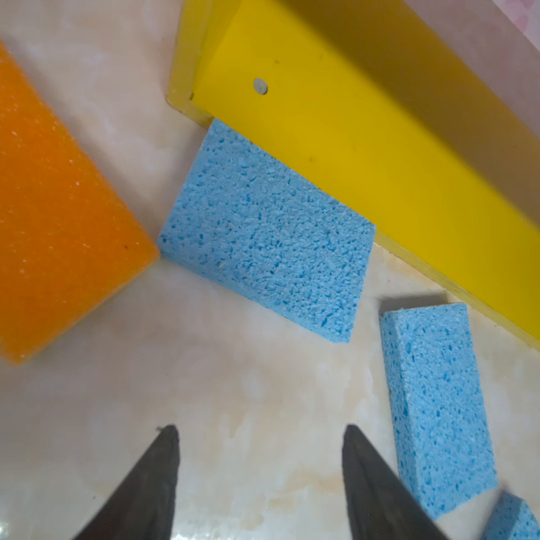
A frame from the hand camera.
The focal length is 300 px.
Is the gripper's right side, from the camera's view, the side facing the light blue sponge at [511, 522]? Format: JSON Answer: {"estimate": "yes"}
From the camera's view, to which side is the gripper displaced from the light blue sponge, left or right? Format: JSON Answer: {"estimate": "left"}
